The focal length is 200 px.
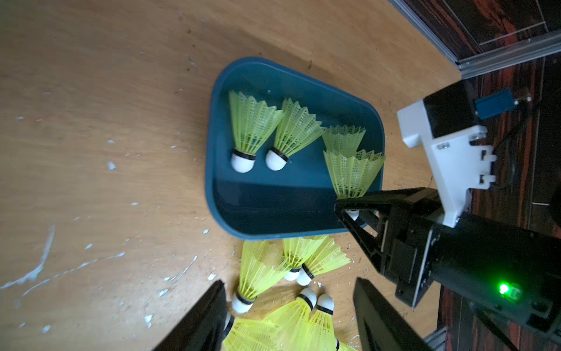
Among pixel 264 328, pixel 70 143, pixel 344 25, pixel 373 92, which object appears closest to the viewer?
pixel 70 143

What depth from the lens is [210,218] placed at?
233mm

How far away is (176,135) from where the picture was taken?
0.692ft

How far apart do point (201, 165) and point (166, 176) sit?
3.7 centimetres

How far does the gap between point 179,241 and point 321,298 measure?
233mm

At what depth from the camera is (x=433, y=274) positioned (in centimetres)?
14.3

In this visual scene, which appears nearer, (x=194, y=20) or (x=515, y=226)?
(x=515, y=226)

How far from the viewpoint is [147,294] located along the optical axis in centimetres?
20.4

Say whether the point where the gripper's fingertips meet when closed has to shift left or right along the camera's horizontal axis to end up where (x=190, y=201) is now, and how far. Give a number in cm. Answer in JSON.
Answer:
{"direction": "left", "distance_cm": 10.6}

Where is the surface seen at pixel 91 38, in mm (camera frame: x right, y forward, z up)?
(-171, 173, 114)

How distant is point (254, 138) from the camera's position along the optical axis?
0.728 ft

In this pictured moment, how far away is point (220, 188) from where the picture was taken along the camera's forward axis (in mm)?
234

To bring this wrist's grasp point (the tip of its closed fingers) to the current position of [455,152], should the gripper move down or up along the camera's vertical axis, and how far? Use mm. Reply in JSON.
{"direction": "up", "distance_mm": 66}

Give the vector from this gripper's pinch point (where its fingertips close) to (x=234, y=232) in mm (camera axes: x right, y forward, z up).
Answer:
(-47, 87, 2)

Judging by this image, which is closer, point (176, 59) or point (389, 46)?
point (176, 59)

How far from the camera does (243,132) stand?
0.690 ft

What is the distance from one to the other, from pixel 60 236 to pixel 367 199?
273 mm

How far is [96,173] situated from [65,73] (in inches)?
3.21

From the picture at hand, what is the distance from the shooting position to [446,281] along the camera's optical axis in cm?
13.8

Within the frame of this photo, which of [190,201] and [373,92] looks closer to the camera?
[190,201]

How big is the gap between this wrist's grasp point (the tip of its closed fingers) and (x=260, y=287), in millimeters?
164

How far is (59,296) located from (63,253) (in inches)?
1.40

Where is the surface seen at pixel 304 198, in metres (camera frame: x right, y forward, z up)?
(0.030, 0.300, -0.031)

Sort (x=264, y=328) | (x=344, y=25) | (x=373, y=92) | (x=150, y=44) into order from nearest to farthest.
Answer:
(x=150, y=44), (x=264, y=328), (x=344, y=25), (x=373, y=92)

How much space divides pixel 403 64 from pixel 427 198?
0.399 meters

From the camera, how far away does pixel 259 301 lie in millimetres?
273

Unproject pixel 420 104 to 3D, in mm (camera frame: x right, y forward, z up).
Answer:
(96, 139, 48)
